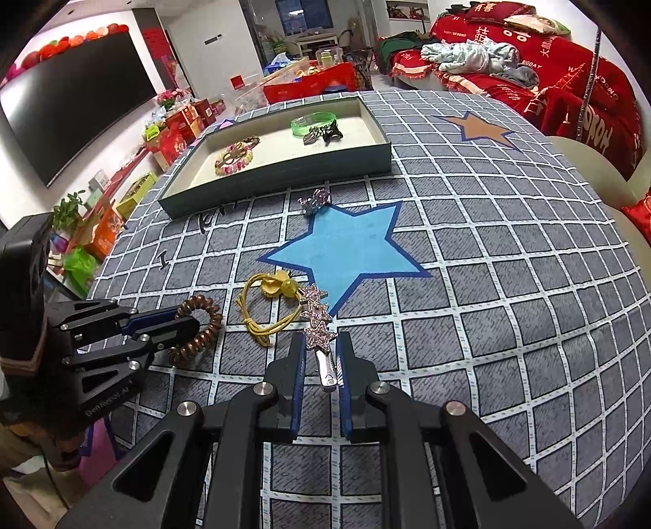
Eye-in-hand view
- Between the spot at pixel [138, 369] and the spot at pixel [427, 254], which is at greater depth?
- the spot at pixel [427, 254]
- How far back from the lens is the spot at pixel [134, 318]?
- 14.8 cm
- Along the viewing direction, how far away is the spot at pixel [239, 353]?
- 16.9 cm
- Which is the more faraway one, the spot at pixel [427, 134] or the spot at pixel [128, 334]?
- the spot at pixel [427, 134]
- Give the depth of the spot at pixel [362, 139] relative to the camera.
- 30.2 cm
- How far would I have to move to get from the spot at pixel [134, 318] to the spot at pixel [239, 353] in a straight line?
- 8.7 cm
